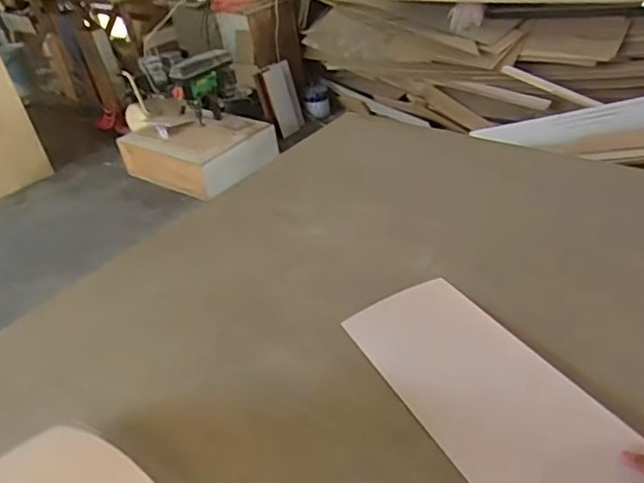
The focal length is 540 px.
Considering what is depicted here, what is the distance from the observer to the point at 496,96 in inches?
102.55

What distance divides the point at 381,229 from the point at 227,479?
1.976 feet

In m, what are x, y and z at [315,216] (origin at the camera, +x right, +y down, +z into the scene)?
(-0.012, -0.053, 1.182)

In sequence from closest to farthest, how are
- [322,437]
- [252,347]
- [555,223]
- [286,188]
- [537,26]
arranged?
[322,437] < [252,347] < [555,223] < [286,188] < [537,26]

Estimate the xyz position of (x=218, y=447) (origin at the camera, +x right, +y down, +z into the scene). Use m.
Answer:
(-0.145, 0.291, 0.772)

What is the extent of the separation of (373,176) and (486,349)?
54.6 cm

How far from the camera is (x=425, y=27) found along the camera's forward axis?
8.891ft

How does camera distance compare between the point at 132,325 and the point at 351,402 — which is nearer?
the point at 351,402

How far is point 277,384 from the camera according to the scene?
0.845m

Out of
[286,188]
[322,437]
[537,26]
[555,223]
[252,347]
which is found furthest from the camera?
[537,26]

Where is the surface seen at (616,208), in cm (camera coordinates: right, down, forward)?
(59.8, -6.6, 106.8)

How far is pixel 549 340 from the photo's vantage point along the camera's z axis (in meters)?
0.869

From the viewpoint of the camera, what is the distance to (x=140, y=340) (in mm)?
984

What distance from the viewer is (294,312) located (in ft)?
3.192

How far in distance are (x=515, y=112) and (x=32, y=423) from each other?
2.461 meters

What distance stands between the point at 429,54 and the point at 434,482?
240.4cm

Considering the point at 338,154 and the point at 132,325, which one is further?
the point at 338,154

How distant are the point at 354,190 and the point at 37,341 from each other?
68.7 centimetres

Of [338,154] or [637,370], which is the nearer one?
[637,370]

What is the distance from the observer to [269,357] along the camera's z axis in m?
0.887

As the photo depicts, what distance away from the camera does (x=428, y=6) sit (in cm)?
268.3

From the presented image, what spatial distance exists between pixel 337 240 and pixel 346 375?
345 millimetres

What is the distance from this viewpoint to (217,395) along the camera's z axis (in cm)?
83.9
